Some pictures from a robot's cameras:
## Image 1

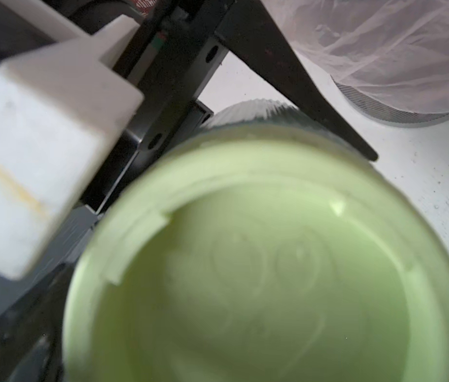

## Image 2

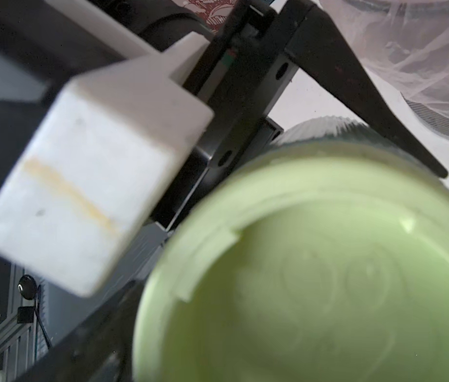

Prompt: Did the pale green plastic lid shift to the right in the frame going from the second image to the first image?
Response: No

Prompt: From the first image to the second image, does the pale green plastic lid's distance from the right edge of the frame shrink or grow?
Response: Shrink

